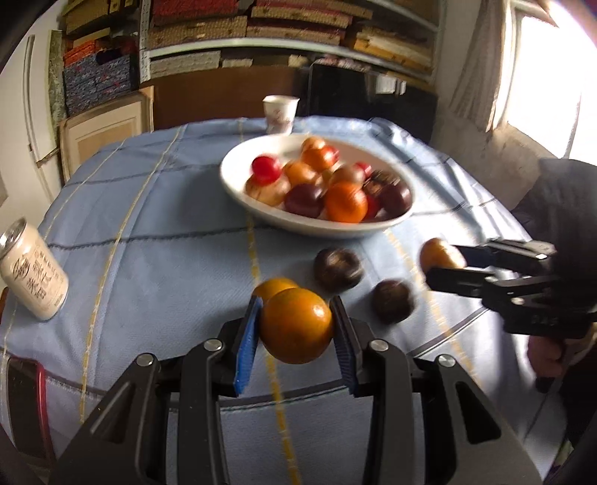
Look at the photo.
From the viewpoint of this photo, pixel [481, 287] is 106 mm away.
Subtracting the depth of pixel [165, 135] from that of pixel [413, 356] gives -289 mm.
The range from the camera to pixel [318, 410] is 119 mm.
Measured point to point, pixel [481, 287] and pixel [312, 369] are 125 mm apart.
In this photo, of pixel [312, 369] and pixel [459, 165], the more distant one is pixel [459, 165].
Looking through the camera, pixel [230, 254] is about 206 mm away.
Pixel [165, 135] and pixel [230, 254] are 434 mm apart.
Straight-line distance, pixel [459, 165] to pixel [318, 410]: 1733 mm.
